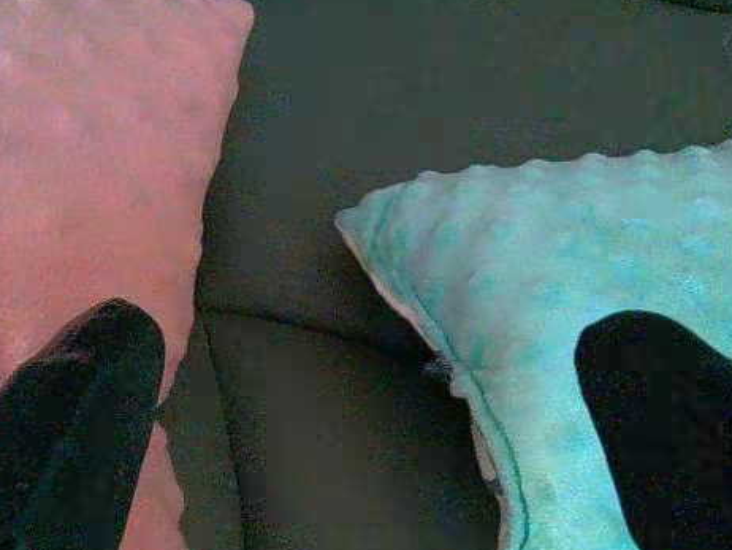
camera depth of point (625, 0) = 49.4 cm
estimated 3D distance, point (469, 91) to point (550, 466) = 23.7 cm
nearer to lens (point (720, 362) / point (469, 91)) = point (720, 362)
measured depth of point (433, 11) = 40.1 cm
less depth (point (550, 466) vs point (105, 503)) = point (105, 503)
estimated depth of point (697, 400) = 7.9 cm
